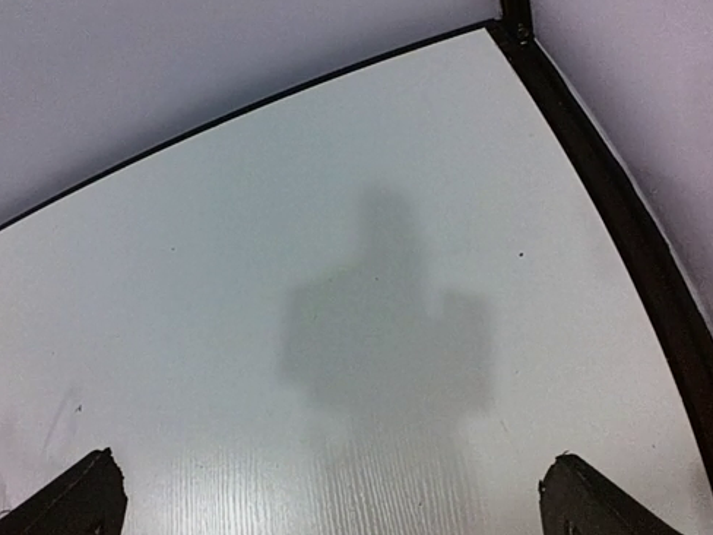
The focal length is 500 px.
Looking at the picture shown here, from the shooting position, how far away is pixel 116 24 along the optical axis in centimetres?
47.4

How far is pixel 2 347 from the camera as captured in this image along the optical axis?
52.9 centimetres

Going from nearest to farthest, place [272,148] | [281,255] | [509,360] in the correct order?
[509,360], [281,255], [272,148]

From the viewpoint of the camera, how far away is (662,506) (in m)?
0.258

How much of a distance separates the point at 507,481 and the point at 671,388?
0.128 metres

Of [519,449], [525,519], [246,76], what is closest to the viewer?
[525,519]

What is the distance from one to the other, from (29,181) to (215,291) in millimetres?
441

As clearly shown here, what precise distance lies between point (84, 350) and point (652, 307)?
1.769 ft

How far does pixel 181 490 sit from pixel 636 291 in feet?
1.264

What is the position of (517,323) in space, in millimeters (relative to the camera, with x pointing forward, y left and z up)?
(354, -118, -42)

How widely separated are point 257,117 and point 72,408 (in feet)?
1.279

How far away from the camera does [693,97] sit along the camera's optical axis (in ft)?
0.876

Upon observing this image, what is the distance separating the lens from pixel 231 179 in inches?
20.87

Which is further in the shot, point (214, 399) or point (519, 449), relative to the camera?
point (214, 399)

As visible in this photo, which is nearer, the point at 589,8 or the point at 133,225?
the point at 589,8

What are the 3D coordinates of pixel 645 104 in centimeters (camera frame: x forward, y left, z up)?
(34.1, -23.2, 12.6)

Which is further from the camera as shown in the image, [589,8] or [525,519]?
[589,8]

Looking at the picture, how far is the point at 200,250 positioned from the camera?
1.609 feet

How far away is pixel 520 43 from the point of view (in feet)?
1.699

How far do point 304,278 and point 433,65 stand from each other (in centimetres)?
27.9

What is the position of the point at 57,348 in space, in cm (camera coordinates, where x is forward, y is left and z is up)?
(49.1, 33.5, -9.6)

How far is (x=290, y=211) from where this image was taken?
478 millimetres

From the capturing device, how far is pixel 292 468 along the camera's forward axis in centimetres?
35.2
